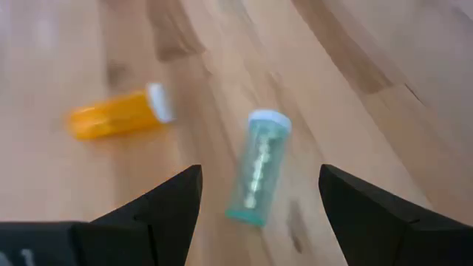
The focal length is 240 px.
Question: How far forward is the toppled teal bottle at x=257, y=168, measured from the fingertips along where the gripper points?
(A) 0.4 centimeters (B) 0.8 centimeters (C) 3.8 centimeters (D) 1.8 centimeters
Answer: (C) 3.8 centimeters

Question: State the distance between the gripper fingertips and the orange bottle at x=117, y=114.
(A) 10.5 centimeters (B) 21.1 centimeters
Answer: (A) 10.5 centimeters

